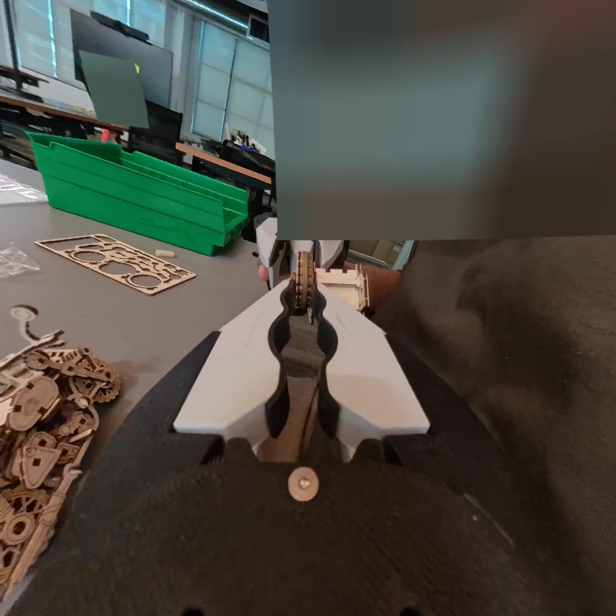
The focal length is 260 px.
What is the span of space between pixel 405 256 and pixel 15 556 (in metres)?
3.92

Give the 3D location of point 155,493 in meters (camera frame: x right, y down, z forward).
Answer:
(-0.029, 0.036, 0.050)

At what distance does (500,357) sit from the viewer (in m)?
0.15

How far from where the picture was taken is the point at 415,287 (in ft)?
0.81

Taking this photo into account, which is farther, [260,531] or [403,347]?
[403,347]

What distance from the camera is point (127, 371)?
21.3 centimetres

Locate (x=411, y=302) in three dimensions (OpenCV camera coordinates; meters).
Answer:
(0.098, -0.005, 0.244)

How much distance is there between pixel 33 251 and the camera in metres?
0.31

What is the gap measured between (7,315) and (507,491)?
34.2 cm

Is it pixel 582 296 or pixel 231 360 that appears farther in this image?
pixel 582 296

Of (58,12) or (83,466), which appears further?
(58,12)

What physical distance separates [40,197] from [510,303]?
26.09 inches

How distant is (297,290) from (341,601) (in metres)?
0.12

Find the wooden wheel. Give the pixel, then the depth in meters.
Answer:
(302,283), 0.142 meters

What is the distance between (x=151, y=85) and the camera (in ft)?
14.35

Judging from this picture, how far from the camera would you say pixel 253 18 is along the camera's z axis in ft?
14.39

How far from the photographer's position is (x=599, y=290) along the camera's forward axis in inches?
4.57

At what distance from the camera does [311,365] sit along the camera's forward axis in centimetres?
145.3
